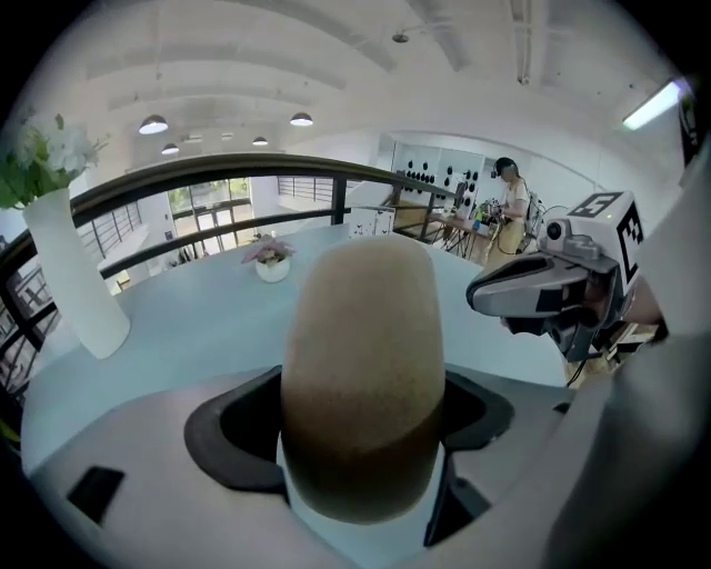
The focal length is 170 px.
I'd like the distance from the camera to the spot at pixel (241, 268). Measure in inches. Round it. Looks like 13 inches.
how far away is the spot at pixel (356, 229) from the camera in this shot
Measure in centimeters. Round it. Roughly 33 centimeters.
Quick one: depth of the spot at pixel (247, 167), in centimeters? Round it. Approximately 39 centimeters.
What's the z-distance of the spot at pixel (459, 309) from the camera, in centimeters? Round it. Roughly 30 centimeters from the viewpoint.
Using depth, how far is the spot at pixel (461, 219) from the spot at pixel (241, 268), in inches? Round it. The distance is about 81 inches.
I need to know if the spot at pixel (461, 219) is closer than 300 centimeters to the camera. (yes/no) Yes
